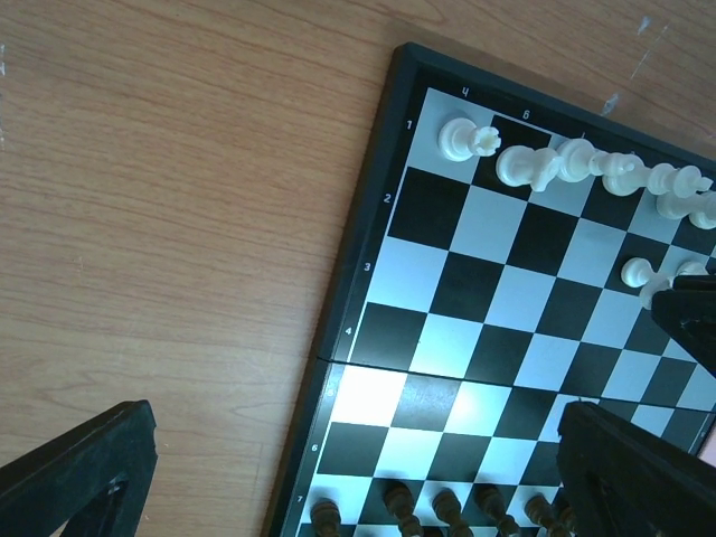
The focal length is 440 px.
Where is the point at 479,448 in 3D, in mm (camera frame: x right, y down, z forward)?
(70, 99, 244)

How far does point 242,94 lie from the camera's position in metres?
0.179

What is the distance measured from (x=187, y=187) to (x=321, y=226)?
0.060 metres

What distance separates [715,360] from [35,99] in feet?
0.922

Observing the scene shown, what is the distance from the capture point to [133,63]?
0.167 m

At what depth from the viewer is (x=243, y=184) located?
19.0 centimetres

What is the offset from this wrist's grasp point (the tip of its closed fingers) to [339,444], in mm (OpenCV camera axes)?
(-8, 54, 127)

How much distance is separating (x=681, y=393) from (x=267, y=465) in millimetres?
257

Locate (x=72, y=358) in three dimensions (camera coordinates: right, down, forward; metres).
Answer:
(-0.126, 0.039, 0.194)

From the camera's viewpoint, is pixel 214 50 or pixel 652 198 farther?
pixel 652 198

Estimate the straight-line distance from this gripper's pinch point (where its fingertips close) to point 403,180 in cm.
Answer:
12.1

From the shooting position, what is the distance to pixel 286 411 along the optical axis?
22.8 cm

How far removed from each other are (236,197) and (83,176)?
60 millimetres

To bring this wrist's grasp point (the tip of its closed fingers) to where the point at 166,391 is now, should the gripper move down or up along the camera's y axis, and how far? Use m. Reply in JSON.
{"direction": "down", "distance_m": 0.023}

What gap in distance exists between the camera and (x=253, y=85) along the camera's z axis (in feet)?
0.587

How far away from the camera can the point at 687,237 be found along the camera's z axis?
0.772 ft

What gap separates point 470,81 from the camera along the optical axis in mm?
183

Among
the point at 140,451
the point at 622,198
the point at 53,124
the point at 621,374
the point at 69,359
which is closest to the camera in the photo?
the point at 140,451

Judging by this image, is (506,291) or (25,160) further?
(506,291)

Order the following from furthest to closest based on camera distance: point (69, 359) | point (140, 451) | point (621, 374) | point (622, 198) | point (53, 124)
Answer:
point (621, 374) → point (622, 198) → point (69, 359) → point (53, 124) → point (140, 451)

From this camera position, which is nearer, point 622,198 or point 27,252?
point 27,252

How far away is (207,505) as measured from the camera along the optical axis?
233mm

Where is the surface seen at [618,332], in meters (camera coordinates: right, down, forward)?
(0.148, 0.035, 0.243)

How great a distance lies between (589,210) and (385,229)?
105 millimetres

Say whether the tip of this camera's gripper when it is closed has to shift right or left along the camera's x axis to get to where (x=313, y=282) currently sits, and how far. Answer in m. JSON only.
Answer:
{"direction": "left", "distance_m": 0.020}

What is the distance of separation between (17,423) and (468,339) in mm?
214

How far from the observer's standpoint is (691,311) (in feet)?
0.570
